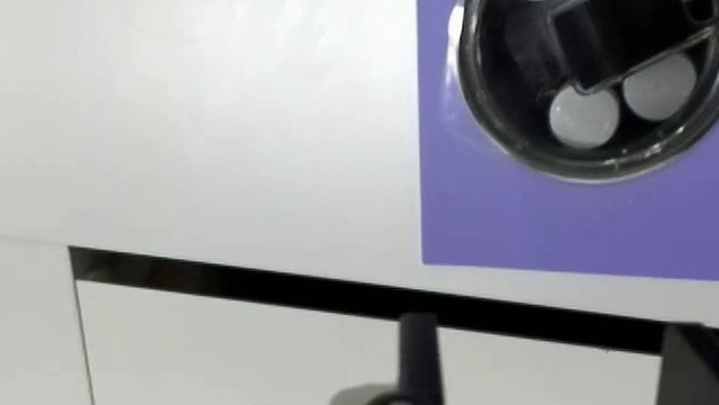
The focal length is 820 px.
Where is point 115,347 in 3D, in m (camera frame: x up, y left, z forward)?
(-0.079, 0.132, 0.449)

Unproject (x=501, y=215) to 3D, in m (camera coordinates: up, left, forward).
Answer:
(-0.006, -0.064, 0.366)

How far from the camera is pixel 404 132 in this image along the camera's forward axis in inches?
14.47

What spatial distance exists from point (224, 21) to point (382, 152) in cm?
8.8

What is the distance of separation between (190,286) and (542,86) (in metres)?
0.240

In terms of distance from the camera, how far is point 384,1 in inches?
13.76

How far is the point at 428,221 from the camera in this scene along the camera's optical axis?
0.376 metres

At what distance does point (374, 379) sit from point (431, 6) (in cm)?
18.7

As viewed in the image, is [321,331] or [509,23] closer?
[509,23]

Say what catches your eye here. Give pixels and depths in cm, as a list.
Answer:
- slider (625,25): 23.8 cm

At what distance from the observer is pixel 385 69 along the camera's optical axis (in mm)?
359

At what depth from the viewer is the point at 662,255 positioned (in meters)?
0.354

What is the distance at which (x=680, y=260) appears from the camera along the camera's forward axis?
0.353 meters

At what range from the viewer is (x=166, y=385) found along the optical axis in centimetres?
45.1

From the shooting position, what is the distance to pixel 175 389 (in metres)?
0.450

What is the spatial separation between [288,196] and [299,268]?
0.037 m

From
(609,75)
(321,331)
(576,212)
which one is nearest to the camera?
(609,75)

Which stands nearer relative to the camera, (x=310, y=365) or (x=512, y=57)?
(x=512, y=57)
